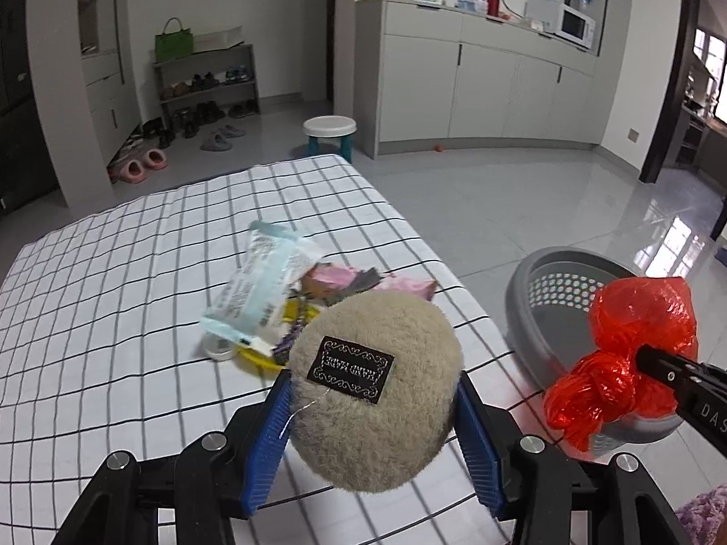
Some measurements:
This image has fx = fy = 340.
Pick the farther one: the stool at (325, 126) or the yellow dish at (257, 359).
The stool is deeper.
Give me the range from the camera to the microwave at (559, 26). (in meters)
1.371 m.
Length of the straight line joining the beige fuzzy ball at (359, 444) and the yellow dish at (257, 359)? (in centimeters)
approx 19.2 cm
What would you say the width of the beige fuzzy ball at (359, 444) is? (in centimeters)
roughly 5.2 cm
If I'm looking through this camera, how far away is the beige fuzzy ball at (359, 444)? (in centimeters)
Maybe 9.4 cm.
